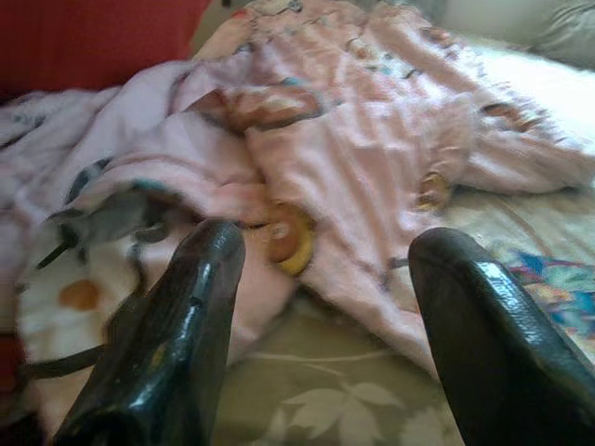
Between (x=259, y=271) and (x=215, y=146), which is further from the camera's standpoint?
(x=215, y=146)

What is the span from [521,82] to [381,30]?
0.402m

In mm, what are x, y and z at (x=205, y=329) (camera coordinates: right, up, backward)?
(-16, -19, -65)

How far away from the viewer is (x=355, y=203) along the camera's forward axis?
1.162ft

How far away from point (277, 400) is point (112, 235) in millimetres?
171

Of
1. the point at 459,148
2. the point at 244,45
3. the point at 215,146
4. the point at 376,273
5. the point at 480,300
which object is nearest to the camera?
the point at 480,300

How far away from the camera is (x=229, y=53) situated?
780mm

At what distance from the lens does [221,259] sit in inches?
3.22

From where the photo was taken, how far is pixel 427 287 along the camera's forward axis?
93 mm

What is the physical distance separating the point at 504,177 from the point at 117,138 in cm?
47.3

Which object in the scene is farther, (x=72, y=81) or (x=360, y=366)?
(x=72, y=81)

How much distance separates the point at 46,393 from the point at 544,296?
42.0cm

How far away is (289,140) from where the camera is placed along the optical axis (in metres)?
0.350

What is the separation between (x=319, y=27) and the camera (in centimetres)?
94.6

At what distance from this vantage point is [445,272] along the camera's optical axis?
0.263 feet

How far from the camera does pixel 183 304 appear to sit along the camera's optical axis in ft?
0.208

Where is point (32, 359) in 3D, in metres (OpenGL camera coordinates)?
(-0.160, -0.082, -0.226)

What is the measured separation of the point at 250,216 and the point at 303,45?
611mm

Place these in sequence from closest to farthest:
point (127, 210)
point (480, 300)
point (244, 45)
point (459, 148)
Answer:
point (480, 300)
point (127, 210)
point (459, 148)
point (244, 45)

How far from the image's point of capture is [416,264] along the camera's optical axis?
0.327 feet

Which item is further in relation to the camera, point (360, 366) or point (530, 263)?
point (530, 263)

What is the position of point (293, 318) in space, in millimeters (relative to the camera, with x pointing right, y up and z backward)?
(-3, -77, -305)

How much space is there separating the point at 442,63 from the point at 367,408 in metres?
0.821
